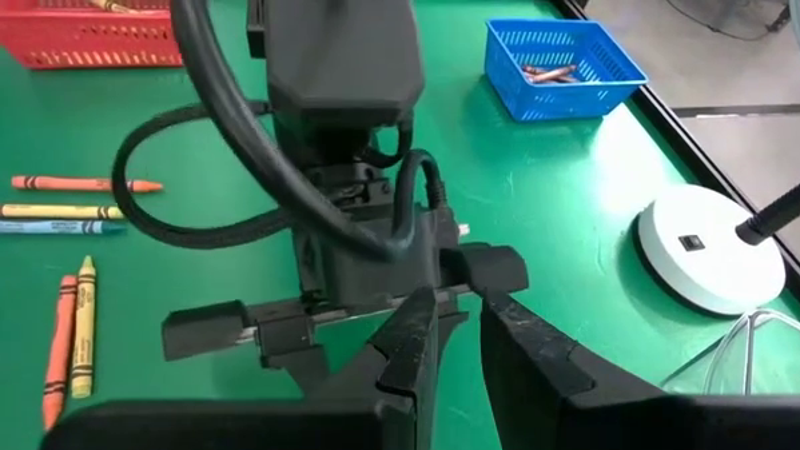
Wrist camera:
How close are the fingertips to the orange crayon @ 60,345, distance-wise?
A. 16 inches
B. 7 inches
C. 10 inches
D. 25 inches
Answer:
C
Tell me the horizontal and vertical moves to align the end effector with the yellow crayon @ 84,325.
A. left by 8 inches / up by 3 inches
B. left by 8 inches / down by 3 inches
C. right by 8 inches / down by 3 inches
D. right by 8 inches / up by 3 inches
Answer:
B
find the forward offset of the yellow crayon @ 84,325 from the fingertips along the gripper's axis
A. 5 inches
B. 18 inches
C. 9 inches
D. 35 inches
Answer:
A
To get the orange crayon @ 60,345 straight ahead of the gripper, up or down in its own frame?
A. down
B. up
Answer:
A
